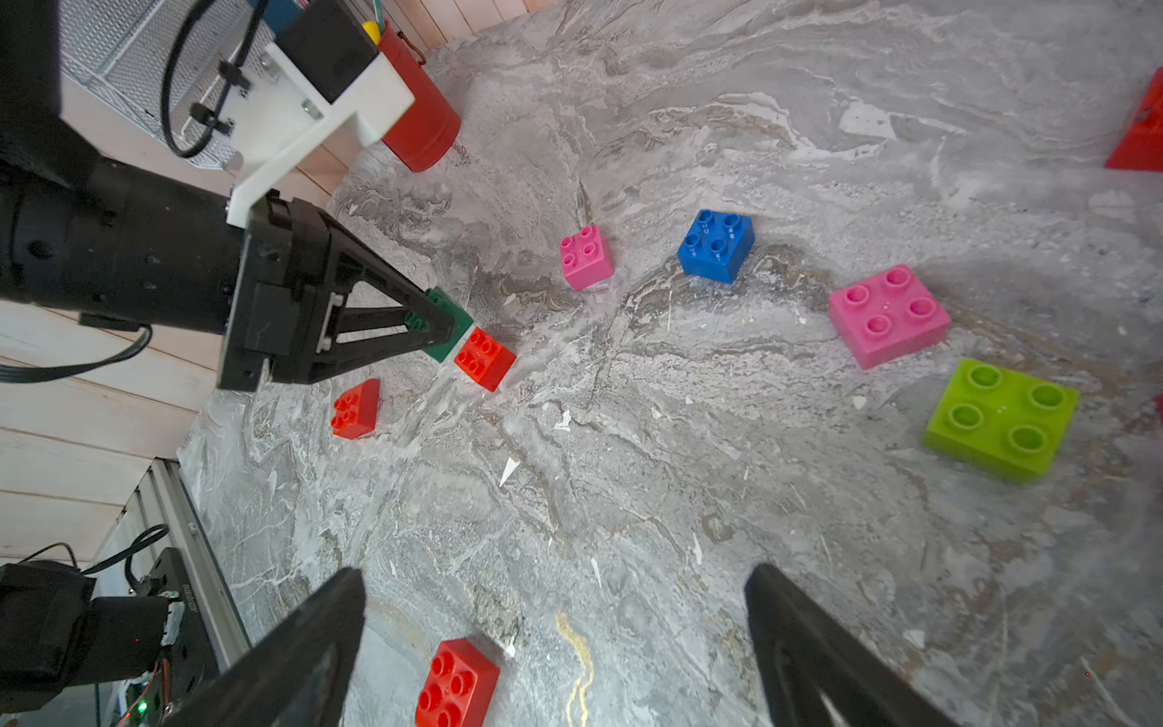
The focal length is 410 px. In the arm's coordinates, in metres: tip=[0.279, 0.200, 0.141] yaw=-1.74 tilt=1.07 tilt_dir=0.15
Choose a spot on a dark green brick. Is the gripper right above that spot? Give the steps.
Dark green brick: at (438, 296)
Going straight down, the gripper lands at: (699, 599)
Offset right in the picture ≈ -0.110 m
Offset up in the picture ≈ 0.150 m
Picture right, in the arm's axes = (cos(yaw), sin(yaw)) = (cos(-1.74), sin(-1.74)) = (-0.168, -0.986)
Picture up, in the arm's axes = (-sin(yaw), cos(yaw)) = (0.986, -0.168)
Move = offset right * picture right + offset up * picture up = -0.110 * (-0.168, -0.986) + 0.150 * (0.986, -0.168) = (0.166, 0.083) m
Target = tip + move = (0.279, 0.200) + (0.166, 0.083) = (0.445, 0.283) m
Distance to move = sqrt(0.166^2 + 0.083^2) = 0.186 m
Lined up (within 0.02 m)? 0.186 >= 0.02, so no
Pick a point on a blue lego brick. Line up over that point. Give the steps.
Blue lego brick: at (721, 238)
Going straight down, the gripper lands at: (699, 599)
Offset right in the picture ≈ 0.047 m
Offset up in the picture ≈ 0.170 m
Picture right, in the arm's axes = (cos(yaw), sin(yaw)) = (cos(-1.74), sin(-1.74)) = (-0.168, -0.986)
Picture up, in the arm's axes = (-sin(yaw), cos(yaw)) = (0.986, -0.168)
Move = offset right * picture right + offset up * picture up = 0.047 * (-0.168, -0.986) + 0.170 * (0.986, -0.168) = (0.160, -0.075) m
Target = tip + move = (0.279, 0.200) + (0.160, -0.075) = (0.439, 0.125) m
Distance to move = sqrt(0.160^2 + (-0.075)^2) = 0.177 m
Lined up before the move (within 0.02 m)? 0.177 >= 0.02, so no
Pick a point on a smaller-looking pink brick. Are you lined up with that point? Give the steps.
Smaller-looking pink brick: at (587, 266)
Going straight down, the gripper lands at: (699, 599)
Offset right in the picture ≈ -0.041 m
Offset up in the picture ≈ 0.193 m
Picture right, in the arm's axes = (cos(yaw), sin(yaw)) = (cos(-1.74), sin(-1.74)) = (-0.168, -0.986)
Picture up, in the arm's axes = (-sin(yaw), cos(yaw)) = (0.986, -0.168)
Move = offset right * picture right + offset up * picture up = -0.041 * (-0.168, -0.986) + 0.193 * (0.986, -0.168) = (0.197, 0.008) m
Target = tip + move = (0.279, 0.200) + (0.197, 0.008) = (0.476, 0.208) m
Distance to move = sqrt(0.197^2 + 0.008^2) = 0.197 m
Lined up (within 0.02 m)? 0.197 >= 0.02, so no
